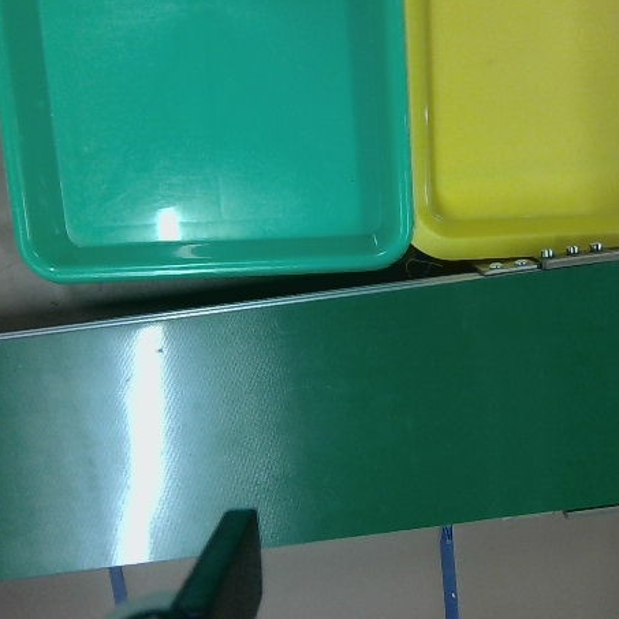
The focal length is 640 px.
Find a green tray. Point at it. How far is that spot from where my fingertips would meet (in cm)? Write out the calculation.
Where the fingertips would meet: at (448, 520), depth: about 16.0 cm
Green tray: at (202, 116), depth: about 41.0 cm
Ahead = object depth - fingertip depth = 41.0 - 16.0 = 25.0 cm
Right of the fingertips: about -14.0 cm
Down from the fingertips: about -17.0 cm
Straight-line distance = sqrt(ahead^2 + right^2 + down^2) = sqrt(25.0^2 + (-14.0)^2 + (-17.0)^2) = 33.3 cm
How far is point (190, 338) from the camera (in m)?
0.370
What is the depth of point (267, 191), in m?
0.418
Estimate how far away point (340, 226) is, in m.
0.422
